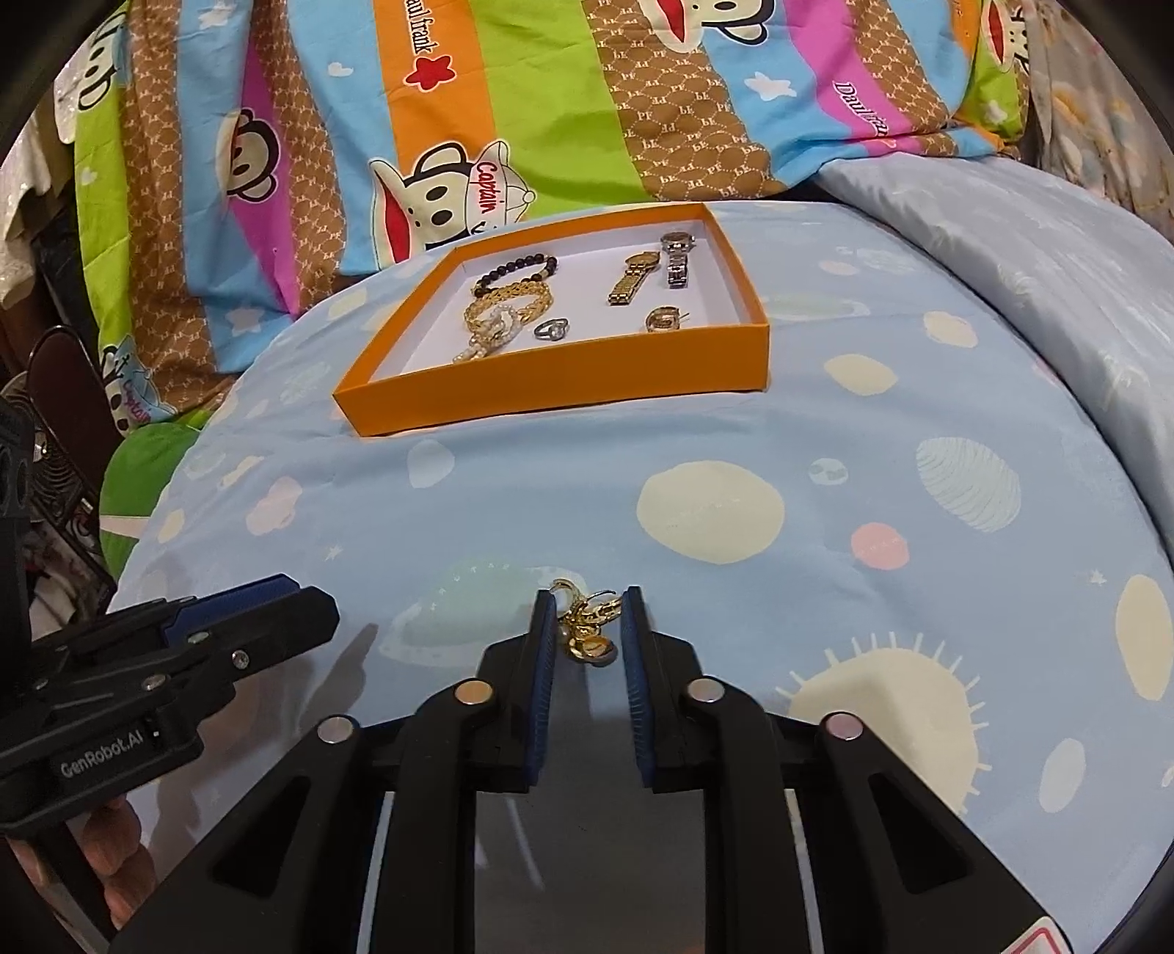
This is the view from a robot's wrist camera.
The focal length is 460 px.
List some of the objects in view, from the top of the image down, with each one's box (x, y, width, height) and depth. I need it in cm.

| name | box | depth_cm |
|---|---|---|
| orange box | [334, 203, 436, 234] | 16.9 |
| silver watch | [661, 231, 34, 58] | 29.1 |
| gold bracelet | [464, 279, 89, 56] | 28.5 |
| silver ring | [533, 318, 36, 24] | 24.5 |

